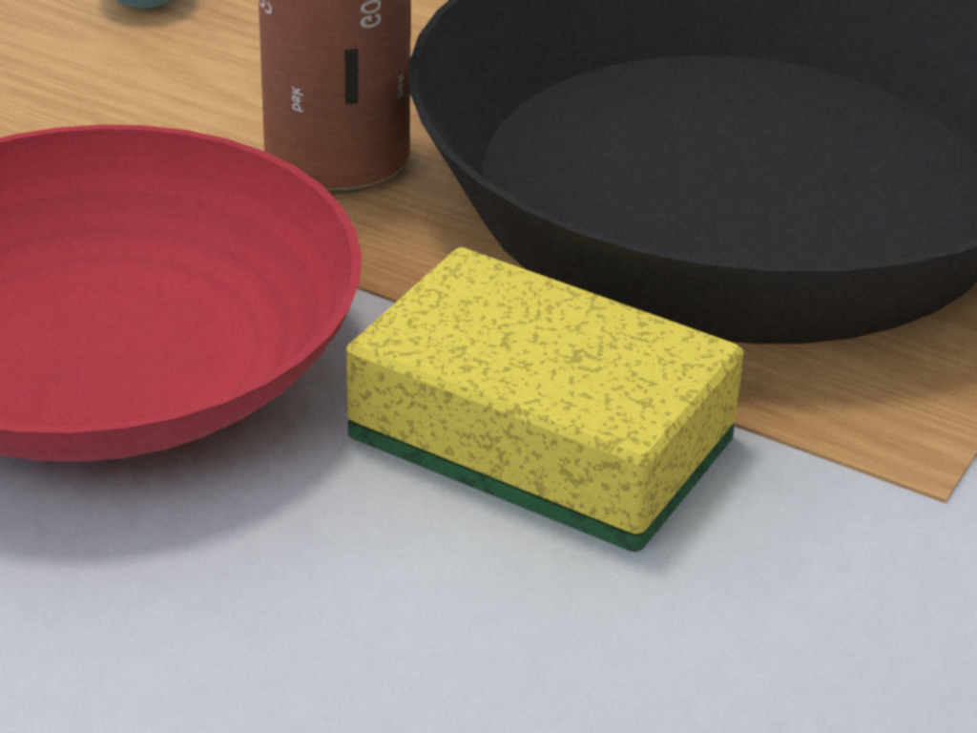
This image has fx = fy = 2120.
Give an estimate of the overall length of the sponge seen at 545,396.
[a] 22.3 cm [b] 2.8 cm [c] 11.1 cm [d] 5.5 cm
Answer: c
